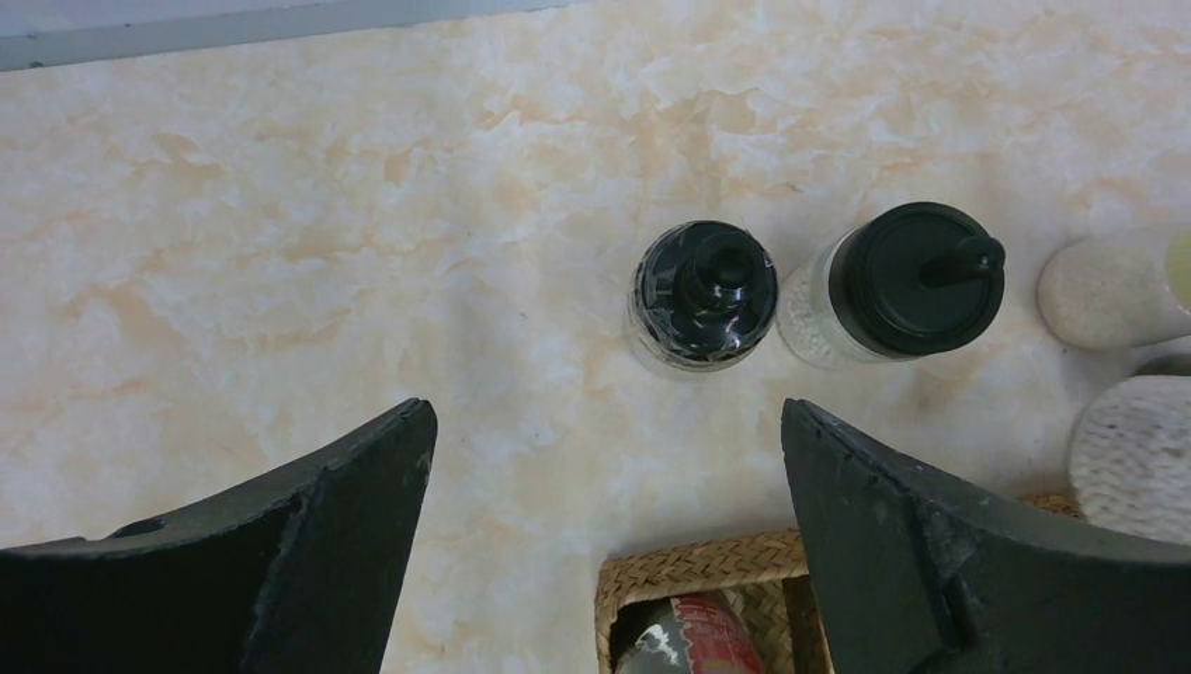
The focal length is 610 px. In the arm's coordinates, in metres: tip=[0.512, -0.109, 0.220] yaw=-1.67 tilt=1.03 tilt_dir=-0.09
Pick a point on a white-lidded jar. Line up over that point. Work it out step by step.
White-lidded jar: at (1114, 284)
Going straight down, the gripper lands at: (609, 426)
Error right in the image: about 0.253 m
Error up in the image: about 0.068 m
Image right, in the arm's axes = (cos(yaw), sin(yaw)) = (cos(-1.67), sin(-1.67)) = (-0.099, -0.995)
Image up, in the arm's axes = (-sin(yaw), cos(yaw)) = (0.995, -0.099)
Move = error right * image right + error up * image up = 0.253 * (-0.099, -0.995) + 0.068 * (0.995, -0.099) = (0.043, -0.258) m
Goal = tip + move = (0.512, -0.109) + (0.043, -0.258) = (0.555, -0.367) m
Length of the move = sqrt(0.043^2 + (-0.258)^2) = 0.262 m
Lined up to begin with (within 0.02 m)? 0.262 >= 0.02, so no
